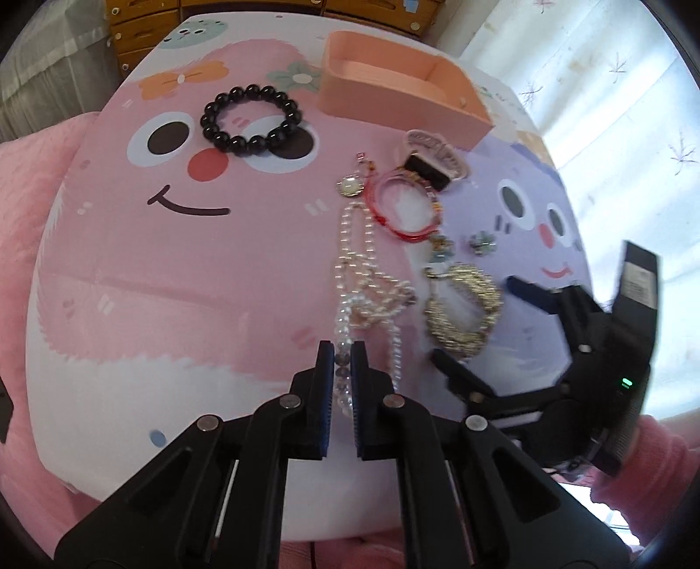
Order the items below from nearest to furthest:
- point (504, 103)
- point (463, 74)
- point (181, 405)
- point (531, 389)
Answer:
point (181, 405), point (531, 389), point (463, 74), point (504, 103)

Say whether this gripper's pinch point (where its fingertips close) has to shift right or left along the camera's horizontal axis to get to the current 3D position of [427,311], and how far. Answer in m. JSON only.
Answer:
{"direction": "right", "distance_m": 0.063}

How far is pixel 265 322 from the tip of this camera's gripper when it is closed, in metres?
0.060

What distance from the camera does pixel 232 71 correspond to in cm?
22.1

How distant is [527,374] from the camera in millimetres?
206

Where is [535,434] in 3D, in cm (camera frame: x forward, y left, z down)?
(10.4, -11.0, 9.2)

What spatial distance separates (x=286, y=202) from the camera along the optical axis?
0.191m

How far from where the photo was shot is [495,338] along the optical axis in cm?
20.6

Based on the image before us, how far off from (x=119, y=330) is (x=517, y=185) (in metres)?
0.432

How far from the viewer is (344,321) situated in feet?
0.571

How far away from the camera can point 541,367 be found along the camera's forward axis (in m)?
0.213

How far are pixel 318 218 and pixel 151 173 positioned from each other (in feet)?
0.488

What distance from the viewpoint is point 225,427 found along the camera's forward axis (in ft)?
0.201

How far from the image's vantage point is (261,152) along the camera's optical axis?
19.8 centimetres

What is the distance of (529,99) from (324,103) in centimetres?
48.9

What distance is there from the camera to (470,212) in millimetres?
237

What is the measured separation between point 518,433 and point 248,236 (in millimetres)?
218

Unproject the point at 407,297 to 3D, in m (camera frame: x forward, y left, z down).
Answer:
(0.194, -0.047, 0.017)

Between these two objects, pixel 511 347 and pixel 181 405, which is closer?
pixel 181 405

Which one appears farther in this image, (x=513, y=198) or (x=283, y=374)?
(x=513, y=198)

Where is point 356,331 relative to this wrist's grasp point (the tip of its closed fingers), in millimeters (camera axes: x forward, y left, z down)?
(48, -9, 4)

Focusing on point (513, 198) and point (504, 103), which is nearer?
point (513, 198)

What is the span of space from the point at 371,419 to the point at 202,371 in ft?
0.415

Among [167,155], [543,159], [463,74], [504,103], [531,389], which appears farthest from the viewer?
[504,103]

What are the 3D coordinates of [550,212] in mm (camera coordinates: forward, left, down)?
(289, -292, -88)

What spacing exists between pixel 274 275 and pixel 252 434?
0.420ft

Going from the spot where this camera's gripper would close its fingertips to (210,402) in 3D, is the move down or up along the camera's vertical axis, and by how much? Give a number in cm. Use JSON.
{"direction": "down", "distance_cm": 4.6}
